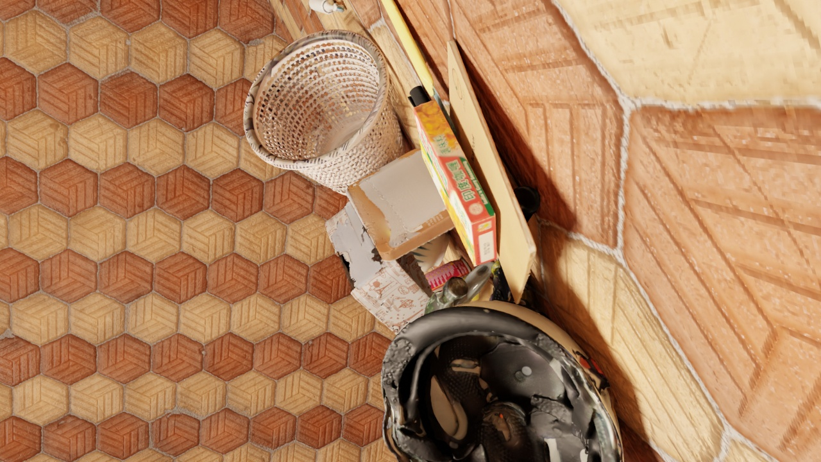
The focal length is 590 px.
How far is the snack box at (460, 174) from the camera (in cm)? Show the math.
Endpoints: (417, 105), (494, 259)
Physical size ≈ 17.1 cm
Size in the image = √((494 - 417)² + (259 - 105)²) = 172 px
Distance from the camera = focal length × physical size / size in the image = 590 × 17.1 / 172 = 58.7 cm
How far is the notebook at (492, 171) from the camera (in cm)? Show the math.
Endpoints: (448, 42), (527, 283)
Physical size ≈ 23.1 cm
Size in the image = √((527 - 448)² + (283 - 42)²) = 254 px
Distance from the camera = focal length × physical size / size in the image = 590 × 23.1 / 254 = 53.7 cm
